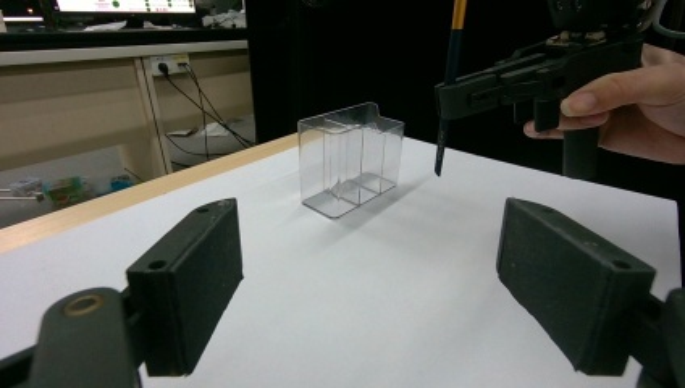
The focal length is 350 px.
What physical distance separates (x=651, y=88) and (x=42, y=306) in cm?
45.7

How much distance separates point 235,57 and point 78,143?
0.744 meters

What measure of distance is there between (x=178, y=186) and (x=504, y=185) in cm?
45.5

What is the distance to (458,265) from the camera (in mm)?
331

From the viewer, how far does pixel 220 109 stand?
5.539 feet

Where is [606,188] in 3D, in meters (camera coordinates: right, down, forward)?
(0.371, -0.008, 0.487)

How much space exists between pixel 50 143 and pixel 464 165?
57.54 inches

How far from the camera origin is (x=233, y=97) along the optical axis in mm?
1716

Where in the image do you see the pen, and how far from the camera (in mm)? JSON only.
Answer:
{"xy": [454, 59], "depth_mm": 242}

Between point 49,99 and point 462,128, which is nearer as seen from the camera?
point 462,128

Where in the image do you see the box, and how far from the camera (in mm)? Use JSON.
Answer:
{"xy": [348, 159], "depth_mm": 371}

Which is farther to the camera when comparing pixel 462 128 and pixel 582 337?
pixel 462 128

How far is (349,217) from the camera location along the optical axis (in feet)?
1.313

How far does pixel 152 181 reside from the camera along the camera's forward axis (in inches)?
19.79

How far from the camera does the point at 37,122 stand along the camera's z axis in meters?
1.224

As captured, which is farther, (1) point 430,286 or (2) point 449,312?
(1) point 430,286

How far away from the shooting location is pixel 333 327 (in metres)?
0.265

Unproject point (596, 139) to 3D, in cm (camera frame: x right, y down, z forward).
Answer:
(20.2, -4.3, 27.5)

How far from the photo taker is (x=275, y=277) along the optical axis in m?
0.311
